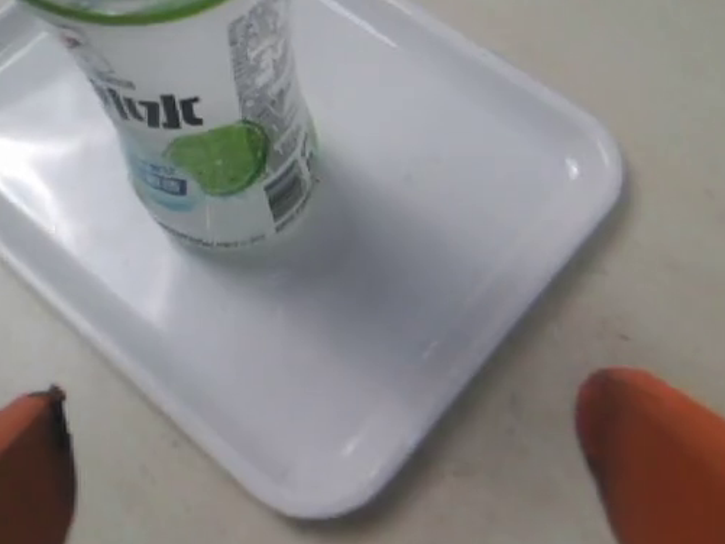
[INFO] the surface at [385, 306] vs the surface at [346, 34] nearer: surface at [385, 306]
[INFO] the surface at [187, 389] z-depth (centimeters): 26
[INFO] the surface at [724, 91] z distance from camera (centimeters): 30
[INFO] the surface at [340, 379] depth (from camera) (centimeters): 26
[INFO] distance from camera to the surface at [712, 67] (centimeters): 31
[INFO] spatial distance the surface at [340, 379] to the surface at [724, 91] (centimeters): 20
[INFO] the surface at [654, 177] depth from viewpoint (centimeters): 29
